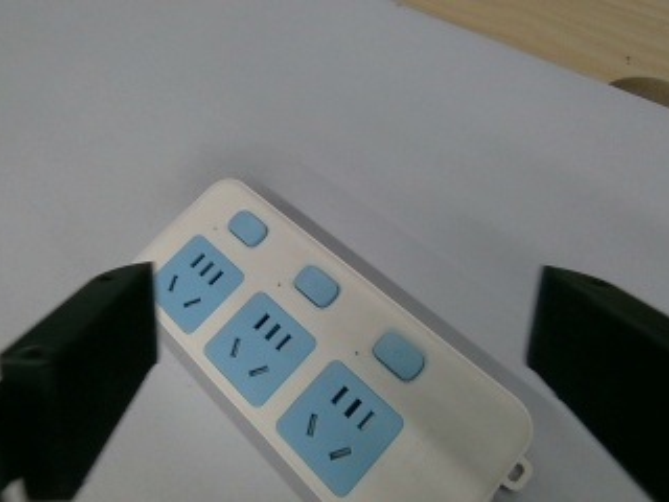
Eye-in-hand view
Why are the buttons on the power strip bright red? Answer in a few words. They aren't red; they're blue.
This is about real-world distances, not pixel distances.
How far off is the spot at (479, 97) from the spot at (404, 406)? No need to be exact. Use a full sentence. The distance of the spot at (404, 406) from the spot at (479, 97) is about 170 mm.
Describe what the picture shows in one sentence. A white power strip with blue sockets and buttons lies on a pale grey surface, with dark gripper fingers at the left and right edges and some light wood in the top corner.
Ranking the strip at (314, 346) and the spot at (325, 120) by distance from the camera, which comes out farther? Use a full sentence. From the camera's viewpoint, the farther of the strip at (314, 346) and the spot at (325, 120) is the spot at (325, 120).
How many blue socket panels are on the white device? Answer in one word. Three
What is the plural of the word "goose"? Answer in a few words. The plural is "geese".
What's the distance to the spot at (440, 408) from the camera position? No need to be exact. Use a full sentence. The distance between the lens and the spot at (440, 408) is 160 mm.
